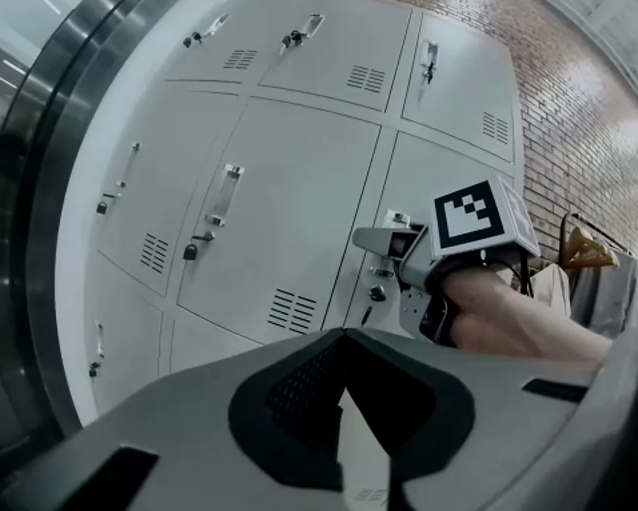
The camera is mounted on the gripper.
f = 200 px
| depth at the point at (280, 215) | 31.9 cm |
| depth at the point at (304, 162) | 31.2 cm |
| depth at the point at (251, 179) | 32.2 cm |
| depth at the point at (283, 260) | 32.1 cm |
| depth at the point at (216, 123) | 32.5 cm |
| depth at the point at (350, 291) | 31.3 cm |
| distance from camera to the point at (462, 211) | 12.9 cm |
